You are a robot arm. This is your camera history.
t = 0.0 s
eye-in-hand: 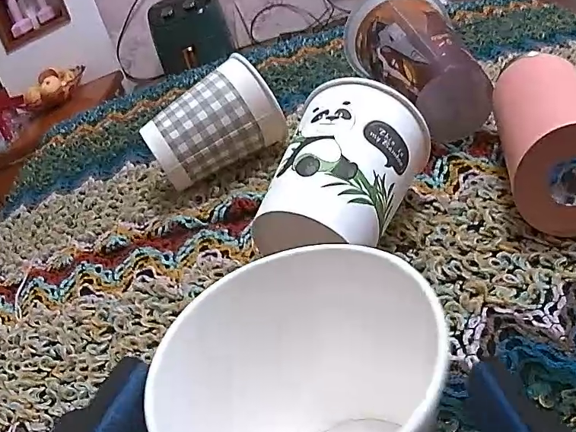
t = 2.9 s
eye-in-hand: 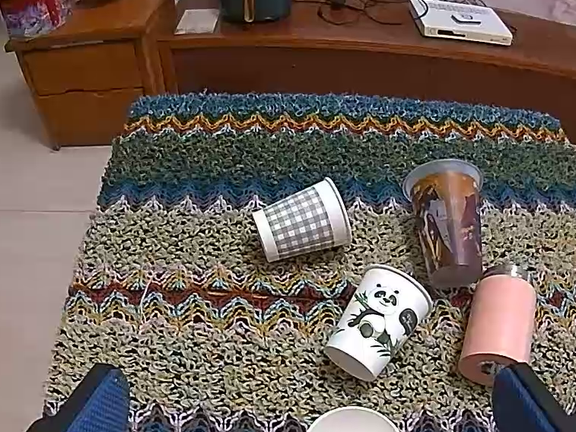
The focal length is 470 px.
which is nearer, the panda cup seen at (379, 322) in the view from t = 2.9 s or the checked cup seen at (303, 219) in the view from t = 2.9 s The panda cup.
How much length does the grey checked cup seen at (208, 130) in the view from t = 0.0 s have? 8.6cm.
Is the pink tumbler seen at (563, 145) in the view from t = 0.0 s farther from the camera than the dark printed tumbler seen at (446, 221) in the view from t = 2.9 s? No.
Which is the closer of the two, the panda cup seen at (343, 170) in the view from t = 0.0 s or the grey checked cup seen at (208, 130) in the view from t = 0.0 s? The panda cup.
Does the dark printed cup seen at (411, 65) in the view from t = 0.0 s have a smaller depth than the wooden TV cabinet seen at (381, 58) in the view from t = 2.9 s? Yes.
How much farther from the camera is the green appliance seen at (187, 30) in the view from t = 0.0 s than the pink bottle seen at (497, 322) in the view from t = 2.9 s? 85.1cm.
